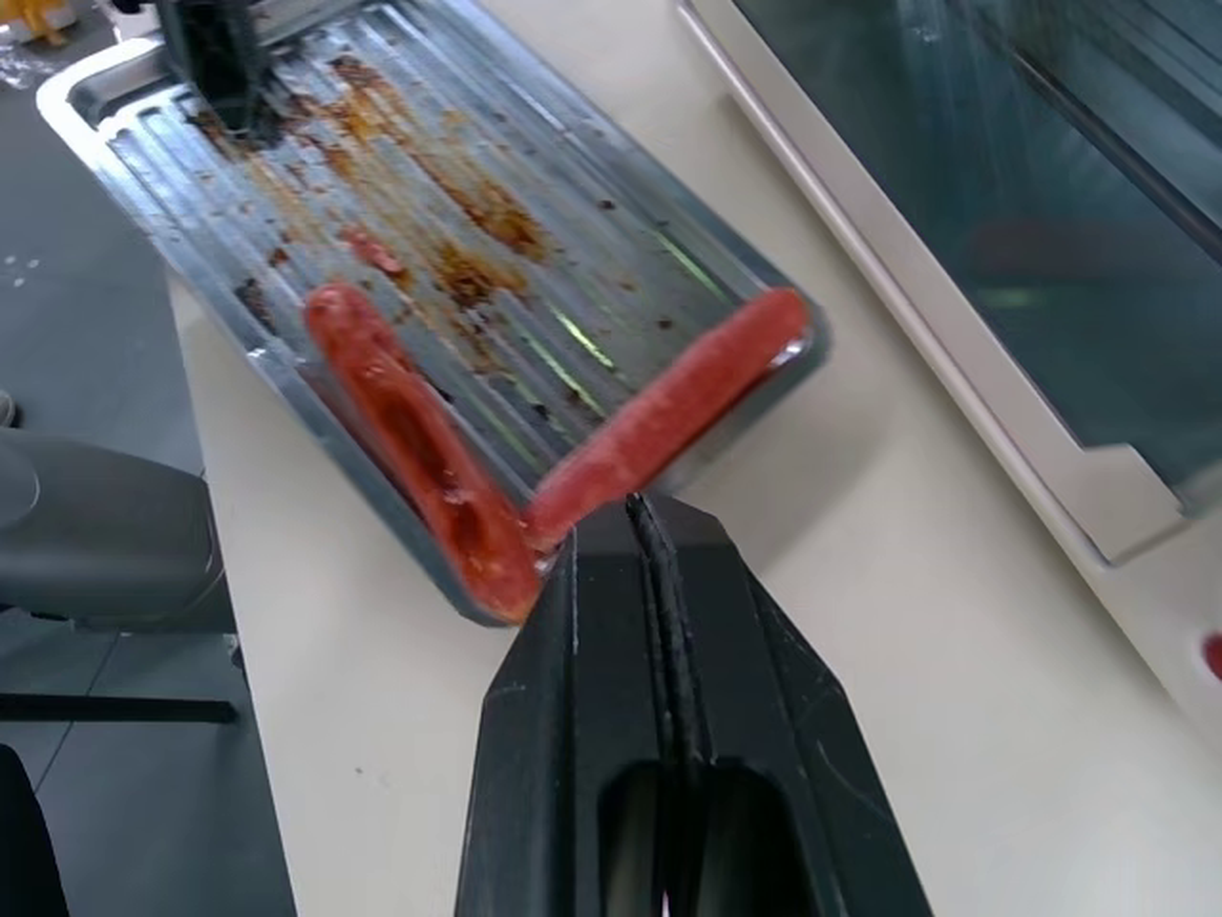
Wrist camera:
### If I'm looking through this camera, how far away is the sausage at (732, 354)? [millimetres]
Approximately 211 millimetres

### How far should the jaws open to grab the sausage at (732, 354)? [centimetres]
Approximately 1.9 centimetres

